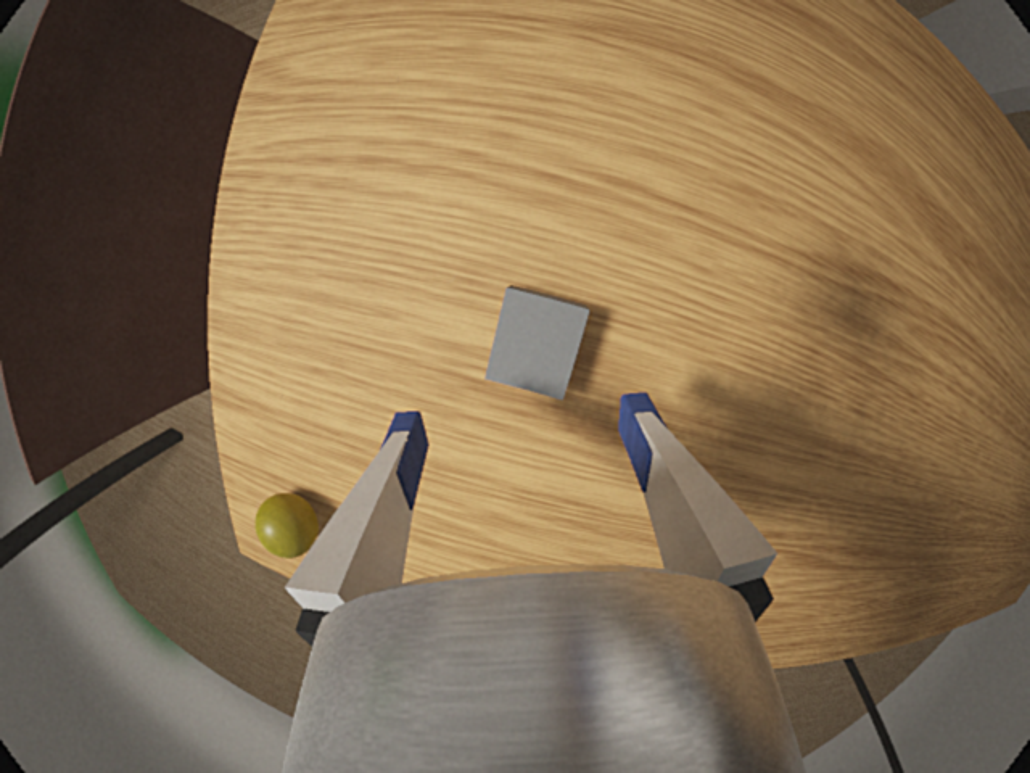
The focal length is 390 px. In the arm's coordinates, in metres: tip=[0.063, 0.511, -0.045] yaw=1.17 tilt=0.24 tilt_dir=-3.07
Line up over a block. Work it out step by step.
Block: pixel (536, 342)
Going straight down, the gripper lands at: (532, 380)
Error right in the image ≈ 0.004 m
Error up in the image ≈ 0.017 m
Image right, in the arm's axes = (cos(yaw), sin(yaw)) = (cos(1.17), sin(1.17)) = (0.390, 0.921)
Image up, in the arm's axes = (-sin(yaw), cos(yaw)) = (-0.921, 0.390)
Move = error right × image right + error up × image up = 0.004 × (0.390, 0.921) + 0.017 × (-0.921, 0.390) = (-0.014, 0.010) m
New position = tip + move = (0.063, 0.511) + (-0.014, 0.010) = (0.049, 0.521) m
Distance to move = √((-0.014)² + 0.010²) = 0.017 m
Already lined up (within 0.02 m)? 0.017 < 0.02, so yes
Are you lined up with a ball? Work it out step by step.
Ball: pixel (287, 525)
Going straight down, the gripper lands at: (532, 380)
Error right in the image ≈ -0.146 m
Error up in the image ≈ -0.076 m
Image right, in the arm's axes = (cos(yaw), sin(yaw)) = (cos(1.17), sin(1.17)) = (0.390, 0.921)
Image up, in the arm's axes = (-sin(yaw), cos(yaw)) = (-0.921, 0.390)
Move = error right × image right + error up × image up = -0.146 × (0.390, 0.921) + (-0.076) × (-0.921, 0.390) = (0.013, -0.164) m
New position = tip + move = (0.063, 0.511) + (0.013, -0.164) = (0.076, 0.347) m
Distance to move = √(0.013² + (-0.164)²) = 0.165 m
Lined up (within 0.02 m)? 0.165 ≥ 0.02, so no
